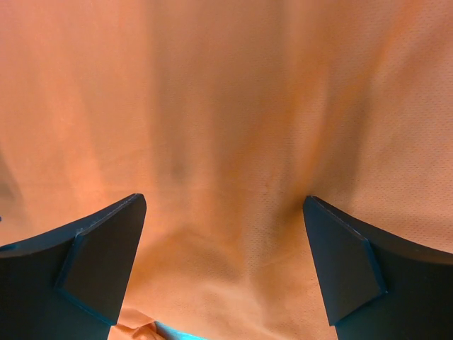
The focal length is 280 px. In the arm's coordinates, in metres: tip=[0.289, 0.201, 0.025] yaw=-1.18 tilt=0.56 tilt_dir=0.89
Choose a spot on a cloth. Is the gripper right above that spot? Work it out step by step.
Cloth: pixel (227, 110)
Where the gripper would land: (229, 192)
Error right in the image ≈ -0.001 m
Error up in the image ≈ 0.048 m
Image right, in the arm's axes = (cos(yaw), sin(yaw)) = (cos(-1.18), sin(-1.18)) = (0.381, -0.925)
Image up, in the arm's axes = (-sin(yaw), cos(yaw)) = (0.925, 0.381)
Move = error right × image right + error up × image up = -0.001 × (0.381, -0.925) + 0.048 × (0.925, 0.381) = (0.044, 0.019) m
Target = tip + move = (0.289, 0.201) + (0.044, 0.019) = (0.333, 0.220) m
Length of the move = √(0.044² + 0.019²) = 0.048 m
Lined up (within 0.02 m)? 0.048 ≥ 0.02, so no
